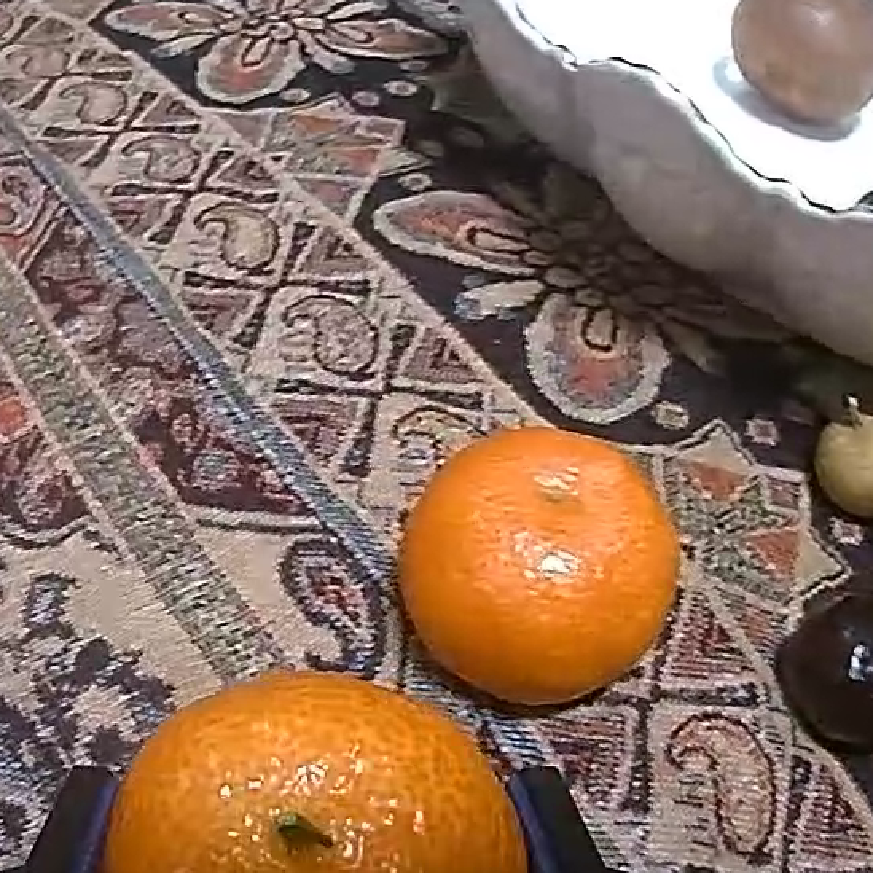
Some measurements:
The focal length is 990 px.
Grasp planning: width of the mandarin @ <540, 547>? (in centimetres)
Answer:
4.4
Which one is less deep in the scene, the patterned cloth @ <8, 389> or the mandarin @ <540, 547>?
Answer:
mandarin
